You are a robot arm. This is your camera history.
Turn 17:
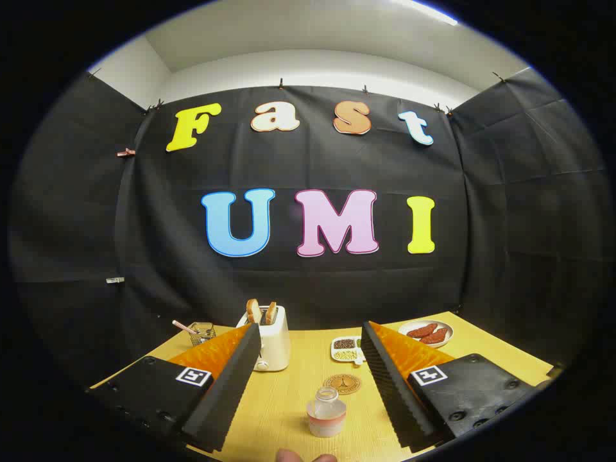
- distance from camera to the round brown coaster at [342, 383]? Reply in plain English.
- The estimated depth of the round brown coaster at [342, 383] from the camera is 36.3 cm.
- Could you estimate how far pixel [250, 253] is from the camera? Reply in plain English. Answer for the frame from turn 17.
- Pixel [250, 253] sits 79.7 cm from the camera.
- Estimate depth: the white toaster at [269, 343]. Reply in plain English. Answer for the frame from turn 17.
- From where the picture was taken, the white toaster at [269, 343] is about 42.3 cm away.
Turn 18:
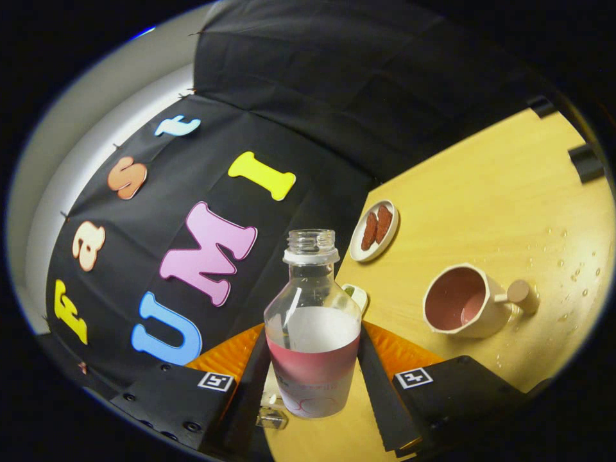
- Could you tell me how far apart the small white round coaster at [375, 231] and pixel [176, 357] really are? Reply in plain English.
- Pixel [176, 357] lies at a distance from the small white round coaster at [375, 231] of about 86.0 cm.
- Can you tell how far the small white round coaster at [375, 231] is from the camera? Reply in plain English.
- The small white round coaster at [375, 231] sits 60.6 cm from the camera.
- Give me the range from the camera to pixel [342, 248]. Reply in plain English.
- Along the camera's viewing axis, pixel [342, 248] is 82.8 cm out.
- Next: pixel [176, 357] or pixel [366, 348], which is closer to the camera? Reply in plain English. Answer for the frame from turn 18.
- Pixel [176, 357] and pixel [366, 348] differ in depth, and the closer of them is pixel [366, 348].
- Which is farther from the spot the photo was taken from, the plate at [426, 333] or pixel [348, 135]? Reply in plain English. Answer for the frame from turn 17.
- Measured from the camera, the farther of the plate at [426, 333] and pixel [348, 135] is pixel [348, 135].
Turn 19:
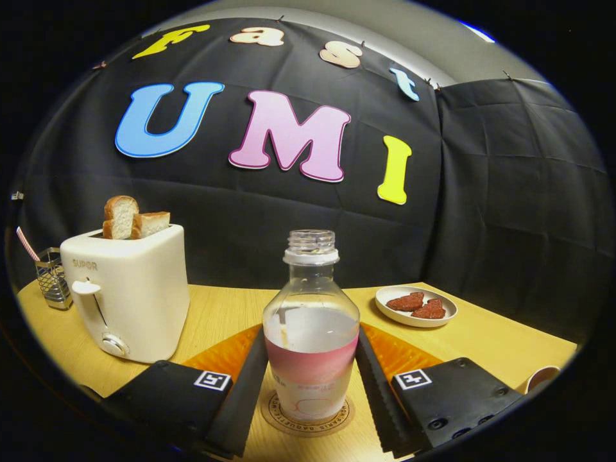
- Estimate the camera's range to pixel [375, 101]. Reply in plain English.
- The range from the camera to pixel [375, 101] is 65.7 cm.
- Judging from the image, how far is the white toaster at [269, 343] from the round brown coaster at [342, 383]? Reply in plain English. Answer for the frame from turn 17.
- The distance from the white toaster at [269, 343] to the round brown coaster at [342, 383] is 21.0 cm.
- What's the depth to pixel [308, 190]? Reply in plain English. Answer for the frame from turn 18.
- The camera is separated from pixel [308, 190] by 88.4 cm.
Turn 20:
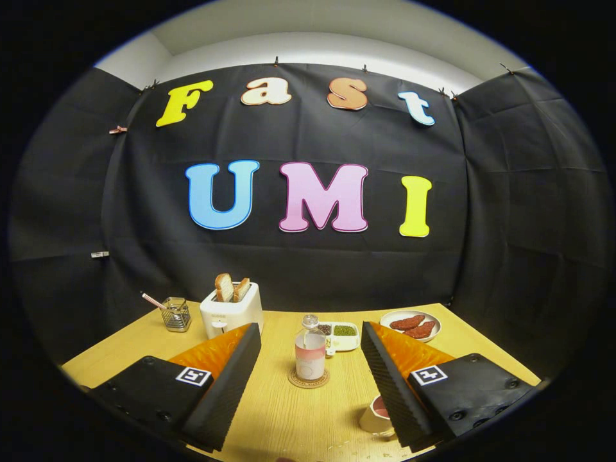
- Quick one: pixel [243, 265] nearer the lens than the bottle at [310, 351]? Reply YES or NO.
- NO
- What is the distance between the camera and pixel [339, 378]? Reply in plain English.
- The camera's distance to pixel [339, 378] comes out to 33.8 cm.
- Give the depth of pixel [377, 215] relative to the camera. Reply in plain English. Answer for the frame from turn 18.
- Pixel [377, 215] sits 64.4 cm from the camera.
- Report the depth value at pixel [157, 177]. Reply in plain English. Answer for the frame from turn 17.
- The range from the camera to pixel [157, 177] is 77.5 cm.
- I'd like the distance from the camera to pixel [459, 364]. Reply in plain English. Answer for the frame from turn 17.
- Measured from the camera, pixel [459, 364] is 5.5 cm away.
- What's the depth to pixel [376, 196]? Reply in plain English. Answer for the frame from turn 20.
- The estimated depth of pixel [376, 196] from the camera is 81.0 cm.
